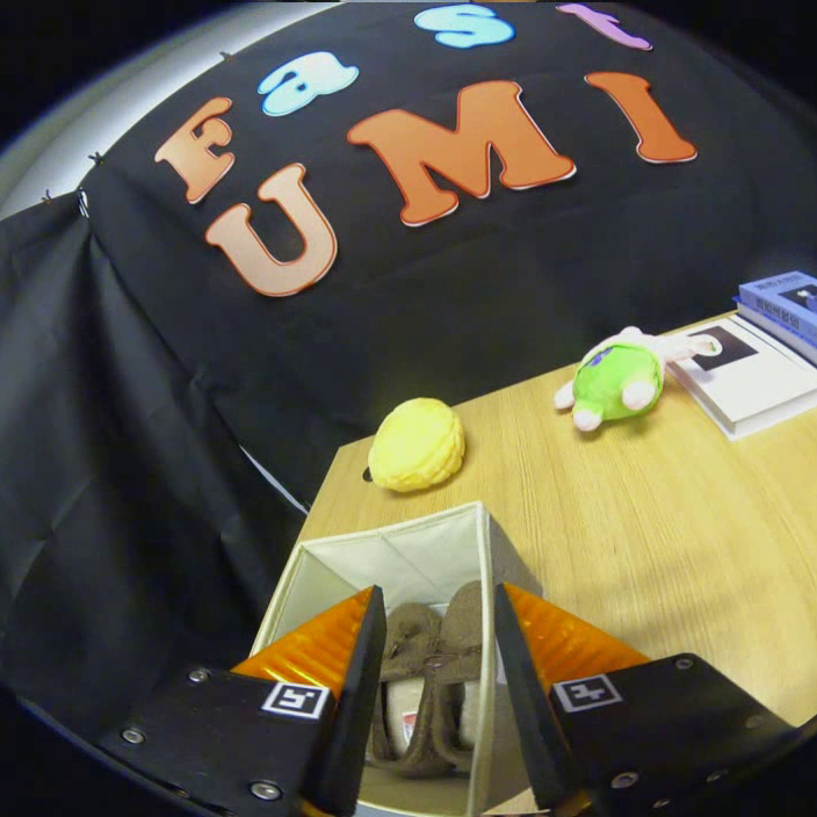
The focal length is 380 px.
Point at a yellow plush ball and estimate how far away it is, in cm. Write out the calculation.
Pixel: (414, 445)
Edges: (370, 445), (465, 445)
Size in pixels = 465 − 370 = 95 px
Physical size ≈ 14.5 cm
Depth = focal length × physical size / size in pixels = 380 × 14.5 / 95 = 58.0 cm
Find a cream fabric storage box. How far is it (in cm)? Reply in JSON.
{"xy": [425, 529], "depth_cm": 28.2}
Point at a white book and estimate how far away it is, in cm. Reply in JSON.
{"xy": [749, 377], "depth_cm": 38.4}
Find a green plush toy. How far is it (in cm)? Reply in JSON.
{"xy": [615, 380], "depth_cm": 43.8}
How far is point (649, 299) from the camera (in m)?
0.656
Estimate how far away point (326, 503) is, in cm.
70.6
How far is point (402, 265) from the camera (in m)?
0.687
